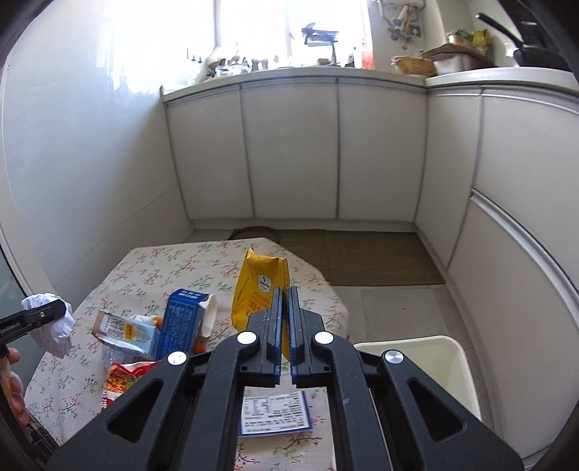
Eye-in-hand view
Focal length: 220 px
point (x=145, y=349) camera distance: 25 centimeters
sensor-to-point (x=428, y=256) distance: 86 centimeters
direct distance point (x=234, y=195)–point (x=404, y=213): 83 centimeters
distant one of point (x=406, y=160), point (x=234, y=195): point (x=234, y=195)
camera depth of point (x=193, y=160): 97 centimeters
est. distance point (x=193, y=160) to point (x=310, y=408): 106 centimeters
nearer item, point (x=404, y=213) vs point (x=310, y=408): point (x=310, y=408)
